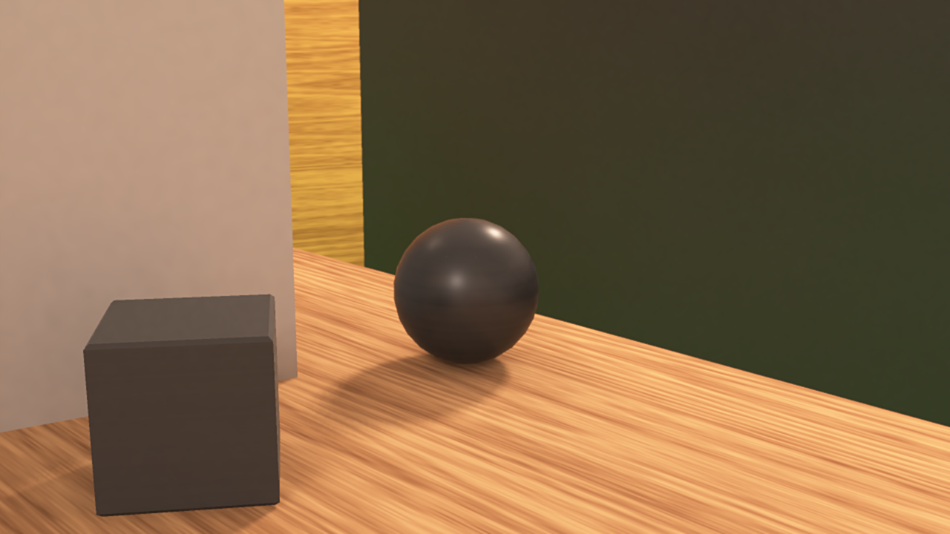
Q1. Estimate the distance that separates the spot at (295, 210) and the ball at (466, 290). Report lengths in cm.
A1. 265.9 cm

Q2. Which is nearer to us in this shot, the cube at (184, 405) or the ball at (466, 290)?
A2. The cube

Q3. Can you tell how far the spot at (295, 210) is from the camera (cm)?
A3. 297.3 cm

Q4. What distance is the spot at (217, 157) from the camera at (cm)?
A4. 34.4 cm

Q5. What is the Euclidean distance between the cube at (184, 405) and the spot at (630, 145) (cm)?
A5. 63.6 cm

